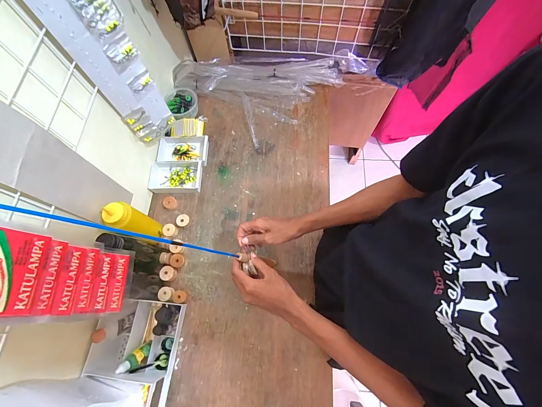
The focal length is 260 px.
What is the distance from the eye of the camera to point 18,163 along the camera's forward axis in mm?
349

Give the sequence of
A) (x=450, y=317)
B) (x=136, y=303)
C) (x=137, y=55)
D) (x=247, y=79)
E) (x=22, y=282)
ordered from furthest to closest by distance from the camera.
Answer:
(x=247, y=79), (x=136, y=303), (x=137, y=55), (x=22, y=282), (x=450, y=317)

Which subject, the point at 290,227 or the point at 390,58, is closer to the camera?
the point at 290,227

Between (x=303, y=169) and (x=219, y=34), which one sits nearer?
(x=303, y=169)

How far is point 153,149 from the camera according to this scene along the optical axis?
0.708 meters

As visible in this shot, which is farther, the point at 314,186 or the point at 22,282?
the point at 314,186

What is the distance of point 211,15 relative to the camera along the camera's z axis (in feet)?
2.323

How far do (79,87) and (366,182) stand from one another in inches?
53.46

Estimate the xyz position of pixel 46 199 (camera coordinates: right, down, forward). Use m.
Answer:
(-0.347, -0.005, 0.398)

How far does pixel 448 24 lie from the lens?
2.280 ft

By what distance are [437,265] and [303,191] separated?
1.488 feet

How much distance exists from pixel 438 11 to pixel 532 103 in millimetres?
664

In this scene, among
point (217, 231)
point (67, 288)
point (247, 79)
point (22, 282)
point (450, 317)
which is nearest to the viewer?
point (450, 317)

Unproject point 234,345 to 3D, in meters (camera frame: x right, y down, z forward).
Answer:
(-0.084, 0.325, 0.591)

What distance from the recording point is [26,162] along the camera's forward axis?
1.195 ft

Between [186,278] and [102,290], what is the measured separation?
0.219 m

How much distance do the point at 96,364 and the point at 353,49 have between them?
115.2cm

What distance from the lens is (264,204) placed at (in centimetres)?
70.3

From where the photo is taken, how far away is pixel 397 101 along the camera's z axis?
1.207 meters

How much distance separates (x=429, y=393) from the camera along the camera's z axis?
29.2 centimetres

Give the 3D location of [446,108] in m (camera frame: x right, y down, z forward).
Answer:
(1.011, -0.544, 1.480)

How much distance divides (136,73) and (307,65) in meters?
0.487

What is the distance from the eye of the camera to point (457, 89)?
140.9cm
